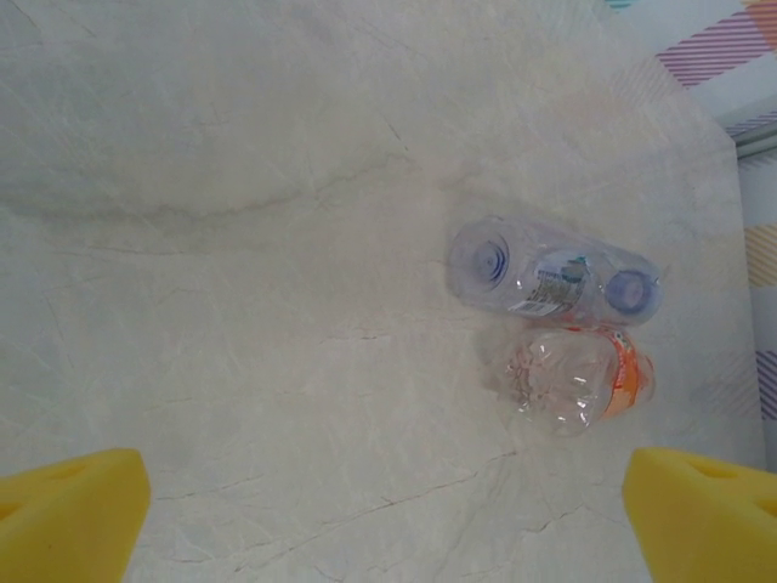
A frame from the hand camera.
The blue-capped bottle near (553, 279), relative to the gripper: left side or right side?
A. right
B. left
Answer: A
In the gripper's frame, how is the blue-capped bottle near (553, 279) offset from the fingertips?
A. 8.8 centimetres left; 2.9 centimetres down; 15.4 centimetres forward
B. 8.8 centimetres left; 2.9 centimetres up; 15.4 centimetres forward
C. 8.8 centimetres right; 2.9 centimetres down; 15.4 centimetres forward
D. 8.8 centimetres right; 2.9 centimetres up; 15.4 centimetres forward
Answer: C
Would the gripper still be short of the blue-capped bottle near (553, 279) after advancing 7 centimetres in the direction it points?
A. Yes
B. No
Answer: A
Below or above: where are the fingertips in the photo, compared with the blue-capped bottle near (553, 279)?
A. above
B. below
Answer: B
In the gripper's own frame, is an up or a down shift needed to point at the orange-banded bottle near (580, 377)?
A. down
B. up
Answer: A
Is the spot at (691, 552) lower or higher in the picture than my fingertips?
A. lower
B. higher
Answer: A
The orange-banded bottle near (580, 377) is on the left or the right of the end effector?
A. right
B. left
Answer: A
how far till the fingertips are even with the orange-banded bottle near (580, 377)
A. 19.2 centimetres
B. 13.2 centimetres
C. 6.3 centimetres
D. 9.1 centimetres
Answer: B
